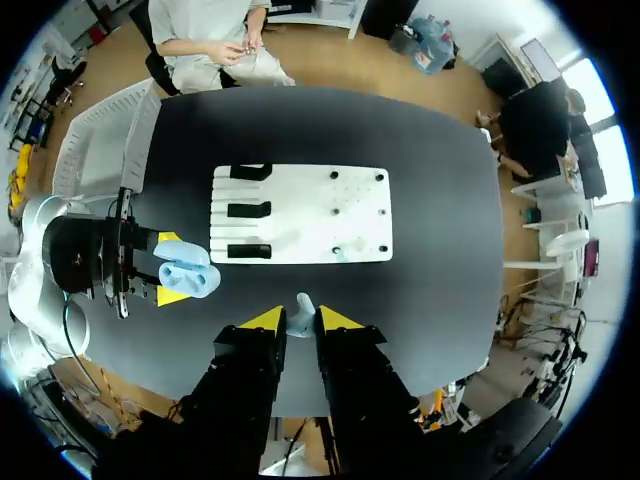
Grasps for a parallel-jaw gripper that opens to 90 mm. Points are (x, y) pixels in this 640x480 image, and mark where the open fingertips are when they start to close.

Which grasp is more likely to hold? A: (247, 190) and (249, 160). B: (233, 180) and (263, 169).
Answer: A

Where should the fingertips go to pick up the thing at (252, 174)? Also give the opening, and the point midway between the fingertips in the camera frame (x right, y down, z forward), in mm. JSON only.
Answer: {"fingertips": [[251, 187], [253, 162]], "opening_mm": 42, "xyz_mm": [-88, -92, 316]}

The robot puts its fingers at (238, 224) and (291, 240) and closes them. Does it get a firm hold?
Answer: No

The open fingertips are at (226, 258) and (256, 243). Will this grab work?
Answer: No

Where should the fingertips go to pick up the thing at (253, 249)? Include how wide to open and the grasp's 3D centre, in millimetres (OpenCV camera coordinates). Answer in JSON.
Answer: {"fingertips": [[251, 237], [251, 264]], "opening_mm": 41, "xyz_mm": [-86, 27, 310]}

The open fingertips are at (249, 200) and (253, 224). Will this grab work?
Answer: Yes

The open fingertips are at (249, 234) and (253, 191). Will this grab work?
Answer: Yes

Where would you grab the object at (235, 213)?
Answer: [[250, 225], [251, 199]]

